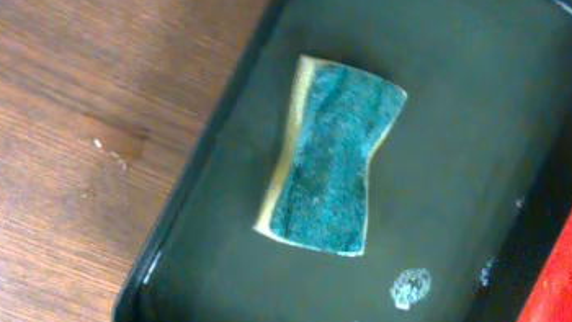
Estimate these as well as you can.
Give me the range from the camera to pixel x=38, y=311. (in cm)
about 27.8 cm
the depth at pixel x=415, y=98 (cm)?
about 28.8 cm
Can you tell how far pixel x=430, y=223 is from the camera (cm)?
about 29.5 cm
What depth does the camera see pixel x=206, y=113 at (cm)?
about 28.0 cm
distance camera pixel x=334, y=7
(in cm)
about 27.9 cm
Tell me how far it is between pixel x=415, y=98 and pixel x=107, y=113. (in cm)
about 16.1 cm
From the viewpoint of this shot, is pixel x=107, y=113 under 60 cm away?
yes
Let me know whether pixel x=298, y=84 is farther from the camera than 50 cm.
no
